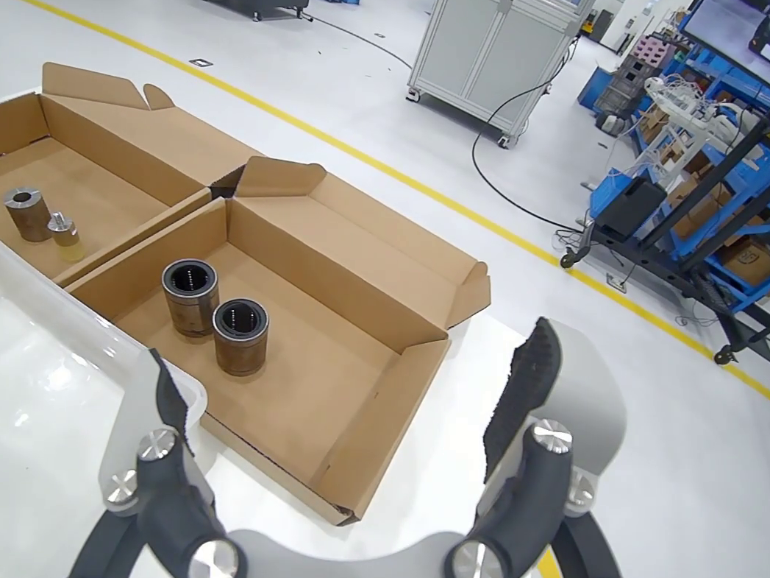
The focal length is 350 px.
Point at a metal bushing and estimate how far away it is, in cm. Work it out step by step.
Location: (241, 323)
Edge pixels: (240, 298), (240, 375)
Span in the image = 375 - 298 = 77 px
Real span ≈ 8.2 cm
Distance = focal length × real span / span in the image = 350 × 8.2 / 77 = 37.3 cm
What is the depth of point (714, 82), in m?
2.454
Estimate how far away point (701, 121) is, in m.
1.575
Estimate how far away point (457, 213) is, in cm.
183.0
